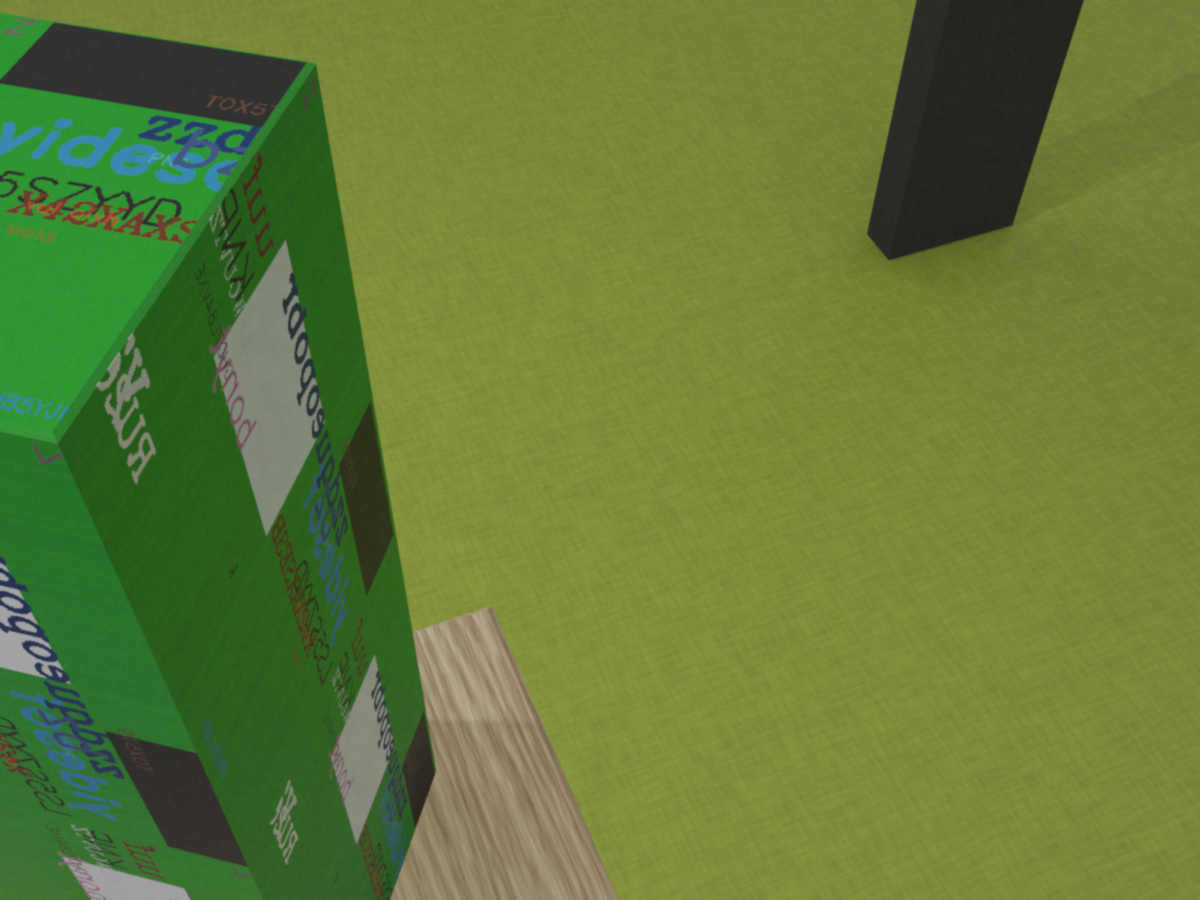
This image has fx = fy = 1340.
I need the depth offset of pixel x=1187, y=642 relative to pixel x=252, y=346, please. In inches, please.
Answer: 46.9 inches
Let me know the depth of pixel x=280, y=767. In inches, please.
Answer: 8.9 inches
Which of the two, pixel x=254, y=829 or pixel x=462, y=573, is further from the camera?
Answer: Pixel x=462, y=573
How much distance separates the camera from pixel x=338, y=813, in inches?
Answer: 10.4 inches
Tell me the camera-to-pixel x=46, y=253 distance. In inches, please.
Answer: 6.2 inches
